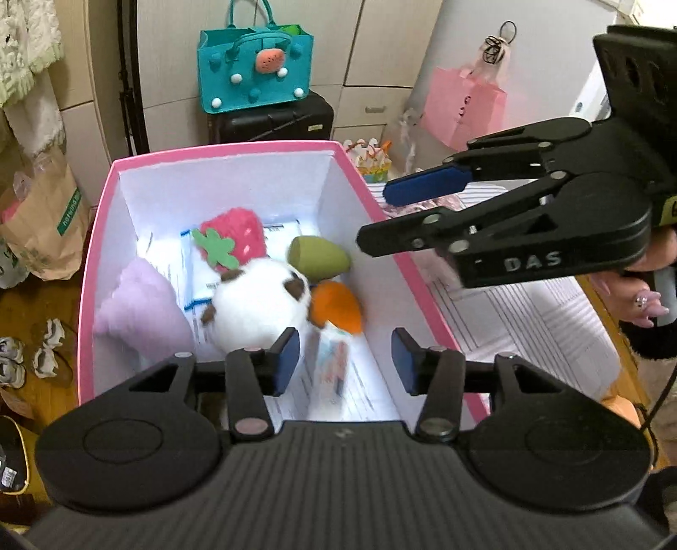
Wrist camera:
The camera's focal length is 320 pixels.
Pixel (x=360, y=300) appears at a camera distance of 11 in.
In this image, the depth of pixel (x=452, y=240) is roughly 5 in.
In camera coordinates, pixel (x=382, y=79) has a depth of 42 in.
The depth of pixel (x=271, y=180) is 11 in.
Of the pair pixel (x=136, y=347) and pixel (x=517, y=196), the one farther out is pixel (x=136, y=347).
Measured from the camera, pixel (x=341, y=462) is 2 in away.
